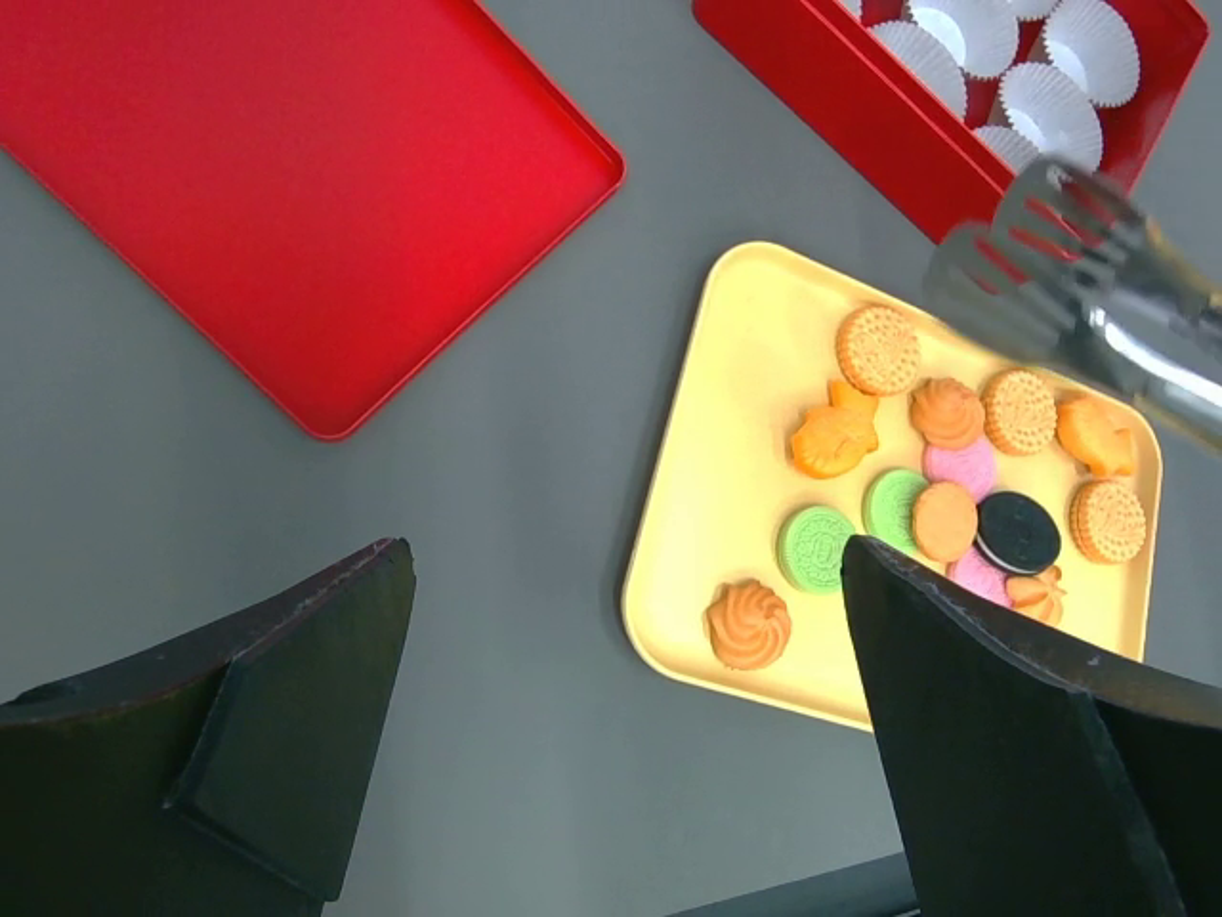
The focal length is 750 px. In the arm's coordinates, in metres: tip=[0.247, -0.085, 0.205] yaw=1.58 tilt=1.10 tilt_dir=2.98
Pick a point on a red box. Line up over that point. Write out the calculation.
Red box: at (808, 48)
Going straight down, the gripper lands at: (493, 587)
Offset right in the picture ≈ 0.137 m
Offset up in the picture ≈ 0.264 m
Picture right, in the arm's axes = (cos(yaw), sin(yaw)) = (cos(1.58), sin(1.58)) = (-0.009, 1.000)
Picture up, in the arm's axes = (-sin(yaw), cos(yaw)) = (-1.000, -0.009)
Move = offset right × picture right + offset up × picture up = 0.137 × (-0.009, 1.000) + 0.264 × (-1.000, -0.009) = (-0.265, 0.135) m
New position = tip + move = (0.247, -0.085) + (-0.265, 0.135) = (-0.018, 0.050) m
Length of the move = √((-0.265)² + 0.135²) = 0.297 m
Already lined up (within 0.02 m)? 0.297 ≥ 0.02, so no
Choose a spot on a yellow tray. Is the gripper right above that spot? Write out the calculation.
Yellow tray: at (760, 354)
Going straight down, the gripper lands at: (493, 587)
Offset right in the picture ≈ 0.130 m
Offset up in the picture ≈ 0.119 m
Picture right, in the arm's axes = (cos(yaw), sin(yaw)) = (cos(1.58), sin(1.58)) = (-0.009, 1.000)
Picture up, in the arm's axes = (-sin(yaw), cos(yaw)) = (-1.000, -0.009)
Move = offset right × picture right + offset up × picture up = 0.130 × (-0.009, 1.000) + 0.119 × (-1.000, -0.009) = (-0.120, 0.129) m
New position = tip + move = (0.247, -0.085) + (-0.120, 0.129) = (0.127, 0.044) m
Length of the move = √((-0.120)² + 0.129²) = 0.176 m
Lined up (within 0.02 m)? 0.176 ≥ 0.02, so no
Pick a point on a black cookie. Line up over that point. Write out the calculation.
Black cookie: at (1016, 535)
Going straight down, the gripper lands at: (493, 587)
Offset right in the picture ≈ 0.269 m
Offset up in the picture ≈ 0.030 m
Picture right, in the arm's axes = (cos(yaw), sin(yaw)) = (cos(1.58), sin(1.58)) = (-0.009, 1.000)
Picture up, in the arm's axes = (-sin(yaw), cos(yaw)) = (-1.000, -0.009)
Move = offset right × picture right + offset up × picture up = 0.269 × (-0.009, 1.000) + 0.030 × (-1.000, -0.009) = (-0.032, 0.269) m
New position = tip + move = (0.247, -0.085) + (-0.032, 0.269) = (0.215, 0.184) m
Length of the move = √((-0.032)² + 0.269²) = 0.271 m
Already lined up (within 0.02 m)? 0.271 ≥ 0.02, so no
